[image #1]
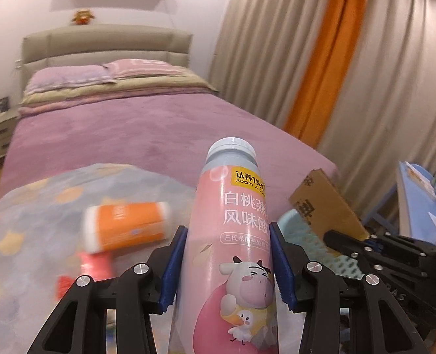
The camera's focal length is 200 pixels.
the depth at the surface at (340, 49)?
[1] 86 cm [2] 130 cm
2
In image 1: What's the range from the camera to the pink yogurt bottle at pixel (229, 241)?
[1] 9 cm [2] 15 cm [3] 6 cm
1
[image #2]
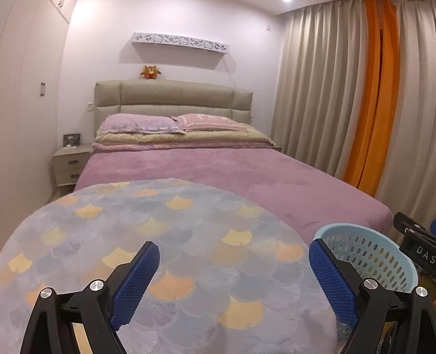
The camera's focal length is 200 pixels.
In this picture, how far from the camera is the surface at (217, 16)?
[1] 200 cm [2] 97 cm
1
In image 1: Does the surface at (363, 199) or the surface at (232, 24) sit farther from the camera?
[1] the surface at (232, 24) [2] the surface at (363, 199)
1
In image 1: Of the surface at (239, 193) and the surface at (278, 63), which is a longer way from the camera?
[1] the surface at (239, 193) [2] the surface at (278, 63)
2
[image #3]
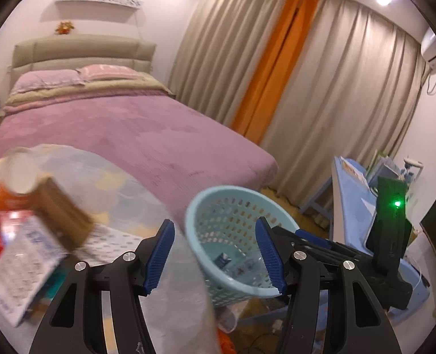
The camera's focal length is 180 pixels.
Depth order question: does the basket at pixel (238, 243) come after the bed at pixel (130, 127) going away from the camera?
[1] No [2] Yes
1
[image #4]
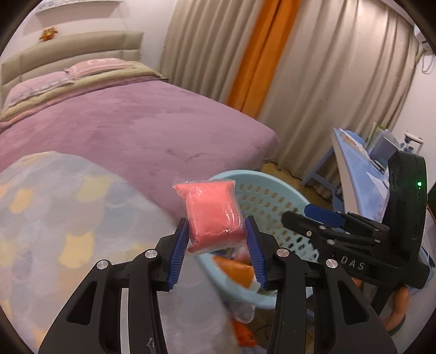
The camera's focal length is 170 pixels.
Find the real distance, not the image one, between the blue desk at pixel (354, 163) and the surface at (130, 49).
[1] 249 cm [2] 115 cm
1
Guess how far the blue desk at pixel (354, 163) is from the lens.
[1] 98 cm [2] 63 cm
2
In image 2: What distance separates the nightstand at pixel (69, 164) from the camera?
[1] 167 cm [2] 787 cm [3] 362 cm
1
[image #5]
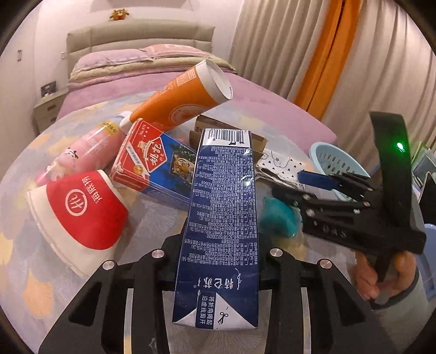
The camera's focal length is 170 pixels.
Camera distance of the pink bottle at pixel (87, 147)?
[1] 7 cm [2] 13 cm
2
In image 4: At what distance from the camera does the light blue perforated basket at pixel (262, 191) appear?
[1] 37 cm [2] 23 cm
1
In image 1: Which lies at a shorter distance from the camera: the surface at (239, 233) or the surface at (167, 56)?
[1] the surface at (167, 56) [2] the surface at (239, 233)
2
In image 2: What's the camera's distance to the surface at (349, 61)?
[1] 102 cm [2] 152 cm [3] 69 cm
2
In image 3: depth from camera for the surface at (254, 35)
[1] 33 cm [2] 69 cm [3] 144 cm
3
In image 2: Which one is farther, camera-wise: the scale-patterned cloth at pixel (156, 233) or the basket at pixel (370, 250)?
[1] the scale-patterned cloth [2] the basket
2
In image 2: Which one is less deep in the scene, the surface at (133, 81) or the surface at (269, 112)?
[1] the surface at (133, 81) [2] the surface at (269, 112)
1
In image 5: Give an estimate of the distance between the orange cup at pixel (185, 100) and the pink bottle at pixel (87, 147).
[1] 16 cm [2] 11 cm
2
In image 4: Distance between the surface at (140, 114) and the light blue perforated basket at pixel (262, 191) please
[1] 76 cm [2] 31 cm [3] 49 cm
1
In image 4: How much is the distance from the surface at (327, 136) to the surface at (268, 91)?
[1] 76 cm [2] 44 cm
1
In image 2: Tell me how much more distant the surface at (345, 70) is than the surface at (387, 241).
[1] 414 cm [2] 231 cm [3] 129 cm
3
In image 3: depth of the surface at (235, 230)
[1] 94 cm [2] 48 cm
2
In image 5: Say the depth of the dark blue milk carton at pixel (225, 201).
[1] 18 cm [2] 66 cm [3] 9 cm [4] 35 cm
3
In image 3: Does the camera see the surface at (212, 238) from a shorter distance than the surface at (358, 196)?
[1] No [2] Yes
2
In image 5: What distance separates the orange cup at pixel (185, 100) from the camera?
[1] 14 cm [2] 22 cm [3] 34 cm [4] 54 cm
1
